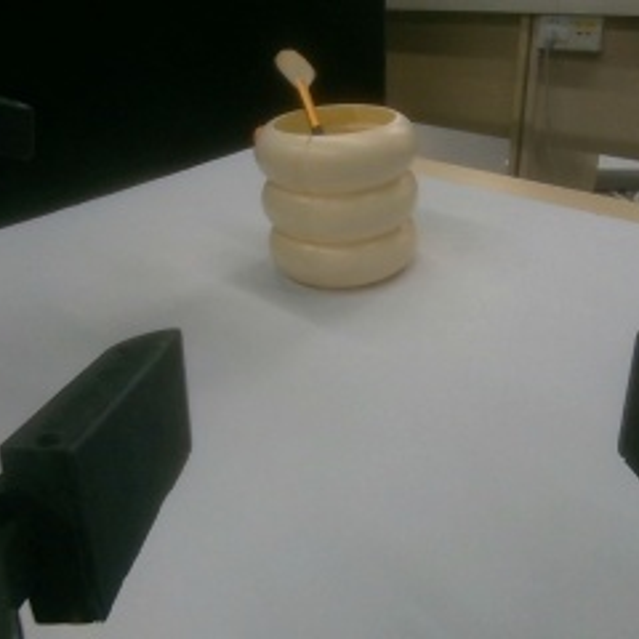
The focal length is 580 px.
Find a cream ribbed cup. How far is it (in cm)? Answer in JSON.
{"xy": [336, 195], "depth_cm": 34.1}
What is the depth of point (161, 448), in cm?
9.2
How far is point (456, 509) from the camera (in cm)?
22.7
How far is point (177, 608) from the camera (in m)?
0.199
